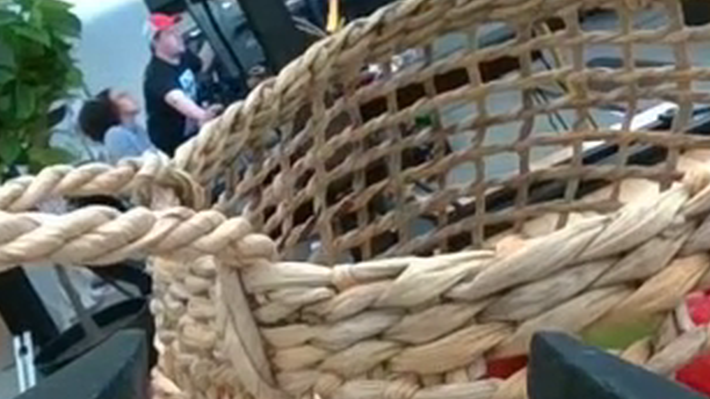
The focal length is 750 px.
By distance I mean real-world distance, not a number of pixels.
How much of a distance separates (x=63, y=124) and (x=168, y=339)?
525 mm

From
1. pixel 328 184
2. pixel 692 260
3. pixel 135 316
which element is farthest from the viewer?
pixel 135 316

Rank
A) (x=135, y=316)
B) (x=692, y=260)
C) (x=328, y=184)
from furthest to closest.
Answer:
(x=135, y=316) > (x=328, y=184) > (x=692, y=260)

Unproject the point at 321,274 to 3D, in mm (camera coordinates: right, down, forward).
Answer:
(-7, 16, 155)

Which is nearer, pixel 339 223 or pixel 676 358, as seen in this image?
pixel 676 358

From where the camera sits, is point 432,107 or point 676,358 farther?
point 432,107

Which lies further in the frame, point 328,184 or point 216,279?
point 328,184

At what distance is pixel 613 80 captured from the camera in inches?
15.83

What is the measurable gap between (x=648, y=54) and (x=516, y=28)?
65 millimetres

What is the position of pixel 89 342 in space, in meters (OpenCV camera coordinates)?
(-0.242, 0.129, 0.663)

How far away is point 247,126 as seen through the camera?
13.88 inches

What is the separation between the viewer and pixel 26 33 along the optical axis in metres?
0.59

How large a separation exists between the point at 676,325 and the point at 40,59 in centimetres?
57.6

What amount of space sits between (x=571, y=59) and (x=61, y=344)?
56.2 centimetres

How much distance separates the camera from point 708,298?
15.1 centimetres

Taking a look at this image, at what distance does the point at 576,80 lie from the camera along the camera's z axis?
16.12 inches

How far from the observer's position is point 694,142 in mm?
376

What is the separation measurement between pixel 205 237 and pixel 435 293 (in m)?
0.05

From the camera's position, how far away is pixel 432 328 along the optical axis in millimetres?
149

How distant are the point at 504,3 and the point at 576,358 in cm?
32.0

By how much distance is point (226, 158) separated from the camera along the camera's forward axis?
33.7cm

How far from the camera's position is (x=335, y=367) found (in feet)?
0.53

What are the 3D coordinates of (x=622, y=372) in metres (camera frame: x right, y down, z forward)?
(0.031, 0.021, 0.092)
